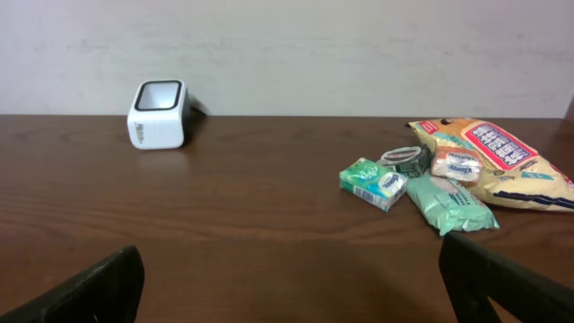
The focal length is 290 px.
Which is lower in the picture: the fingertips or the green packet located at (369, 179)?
The fingertips.
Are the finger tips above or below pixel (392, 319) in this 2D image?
Above.
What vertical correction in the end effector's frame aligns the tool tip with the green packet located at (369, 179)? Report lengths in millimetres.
107 mm down.
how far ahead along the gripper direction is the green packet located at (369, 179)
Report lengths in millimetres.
259 mm.
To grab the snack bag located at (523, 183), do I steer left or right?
Right.
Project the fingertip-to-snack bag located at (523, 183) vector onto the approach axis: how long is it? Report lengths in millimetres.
217 mm.
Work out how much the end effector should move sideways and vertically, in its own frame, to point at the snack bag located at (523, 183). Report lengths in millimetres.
270 mm to the right, then 89 mm down.
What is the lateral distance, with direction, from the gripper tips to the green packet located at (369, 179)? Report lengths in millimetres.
108 mm to the right.
